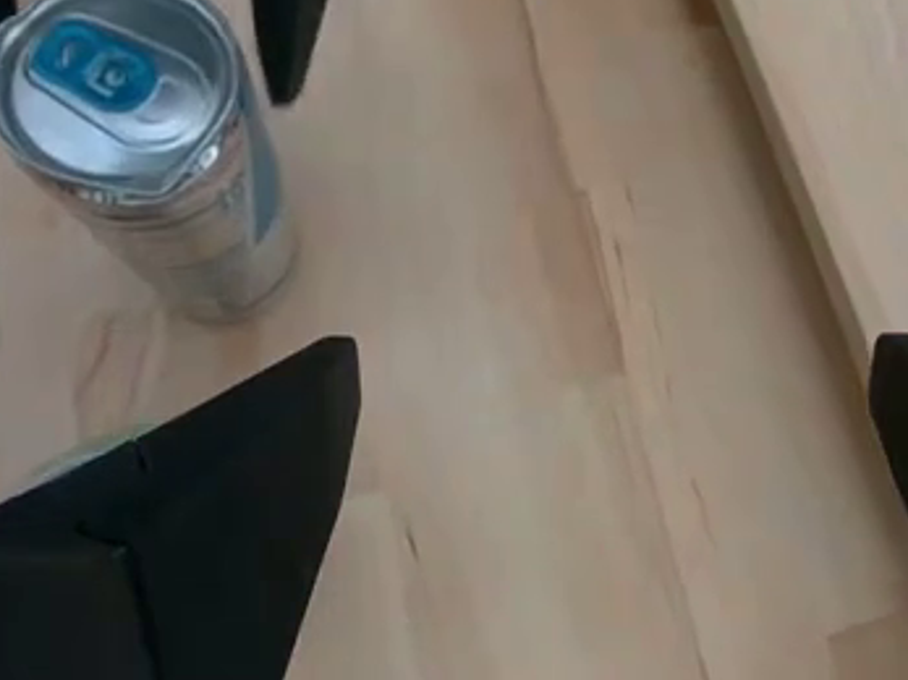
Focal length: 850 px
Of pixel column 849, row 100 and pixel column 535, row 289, pixel column 849, row 100 is higher.
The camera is 30 centimetres above the table.
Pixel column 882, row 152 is 4 centimetres above the table.
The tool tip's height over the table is 20 centimetres.
